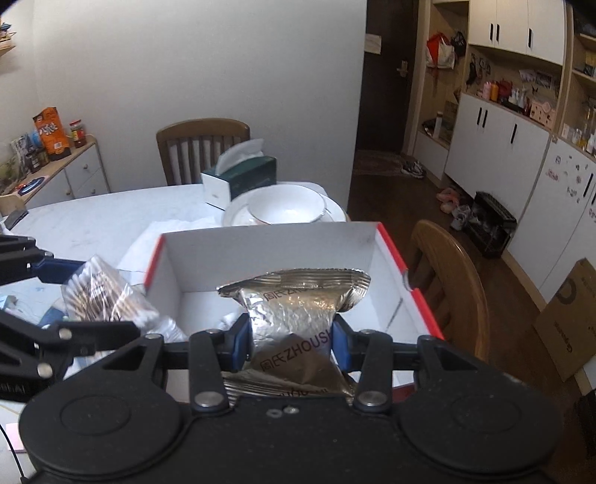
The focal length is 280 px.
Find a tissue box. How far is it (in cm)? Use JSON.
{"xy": [257, 172], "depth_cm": 55.6}
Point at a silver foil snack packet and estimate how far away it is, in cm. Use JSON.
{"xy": [292, 306], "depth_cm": 13.8}
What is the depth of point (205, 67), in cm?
94.7
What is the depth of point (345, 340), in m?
0.107
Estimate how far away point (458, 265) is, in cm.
41.4
